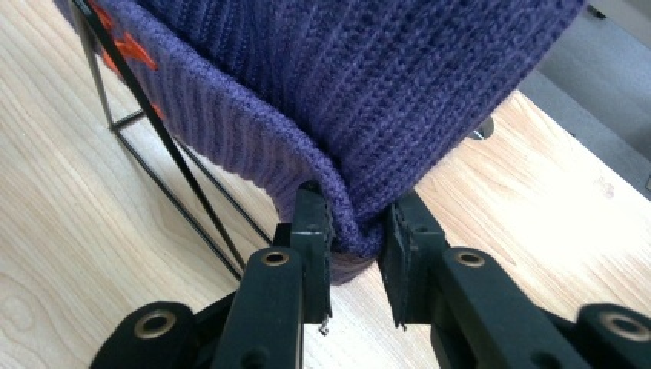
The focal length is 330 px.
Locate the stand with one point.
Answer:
(165, 146)

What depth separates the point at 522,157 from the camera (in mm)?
336

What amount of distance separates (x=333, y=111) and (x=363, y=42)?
16mm

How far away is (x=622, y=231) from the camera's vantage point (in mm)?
324

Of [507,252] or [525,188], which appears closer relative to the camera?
[507,252]

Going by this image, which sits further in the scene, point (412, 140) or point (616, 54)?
point (616, 54)

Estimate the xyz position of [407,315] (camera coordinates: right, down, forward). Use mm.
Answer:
(18, 29, 73)

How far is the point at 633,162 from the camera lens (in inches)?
46.90

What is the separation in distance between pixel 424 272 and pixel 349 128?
0.035 m

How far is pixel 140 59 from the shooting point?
86mm

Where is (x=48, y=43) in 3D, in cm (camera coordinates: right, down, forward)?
(-23.2, -11.8, 27.9)

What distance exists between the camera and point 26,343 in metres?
0.196

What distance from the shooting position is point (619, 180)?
1.154 ft

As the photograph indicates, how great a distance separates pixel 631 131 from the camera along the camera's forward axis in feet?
4.123

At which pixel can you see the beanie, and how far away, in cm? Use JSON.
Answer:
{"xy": [361, 85], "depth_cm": 6.7}

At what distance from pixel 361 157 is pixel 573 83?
1.611m

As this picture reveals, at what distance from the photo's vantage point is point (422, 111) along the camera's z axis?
66mm

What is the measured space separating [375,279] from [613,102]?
1.568 m

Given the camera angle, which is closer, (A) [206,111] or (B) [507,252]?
(A) [206,111]
